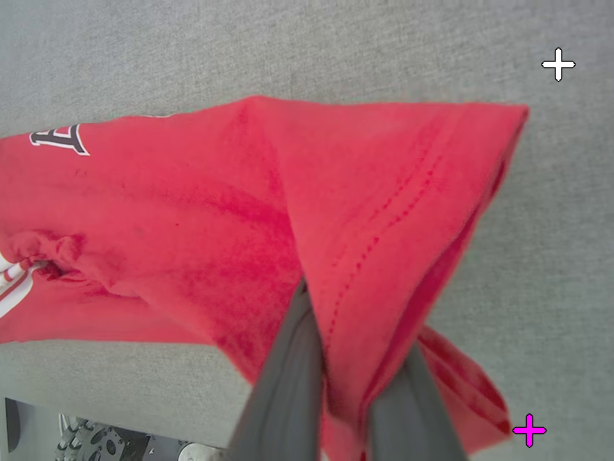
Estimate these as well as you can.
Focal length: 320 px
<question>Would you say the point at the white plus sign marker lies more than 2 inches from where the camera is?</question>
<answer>yep</answer>
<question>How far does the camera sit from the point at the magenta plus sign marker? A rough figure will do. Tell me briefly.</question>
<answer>The camera is 5 inches from the point at the magenta plus sign marker.</answer>
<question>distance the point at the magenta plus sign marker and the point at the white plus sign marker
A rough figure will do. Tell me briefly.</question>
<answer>Roughly 6 inches in a straight line.</answer>
